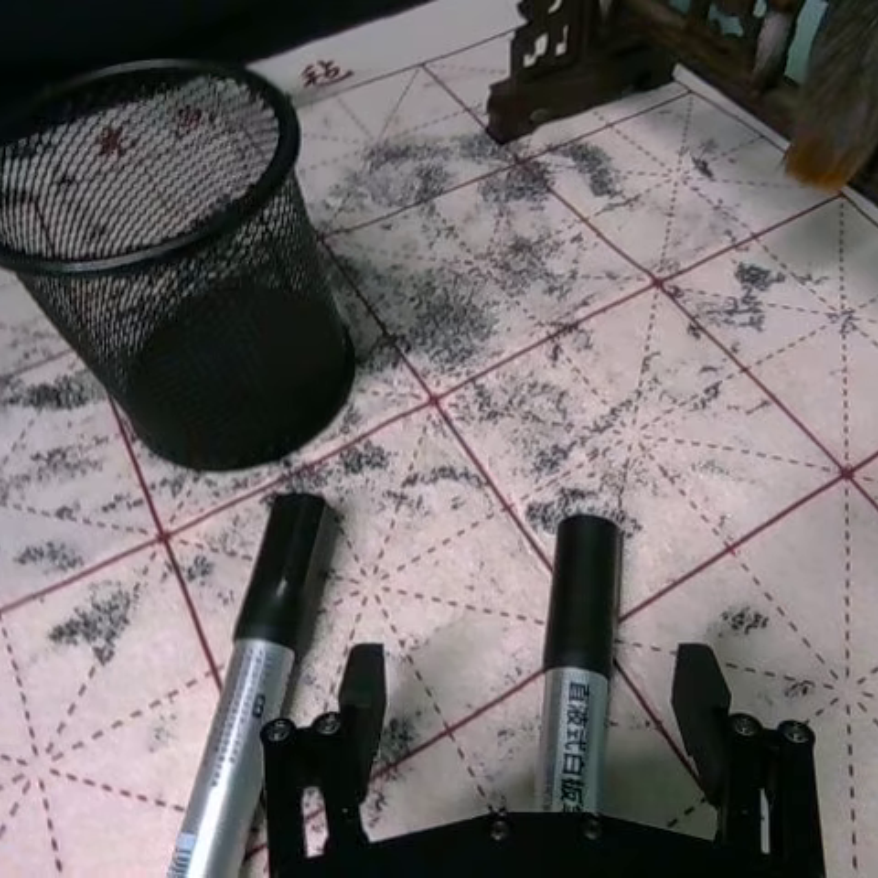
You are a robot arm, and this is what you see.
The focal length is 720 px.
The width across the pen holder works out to 8cm.
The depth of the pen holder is 17cm.
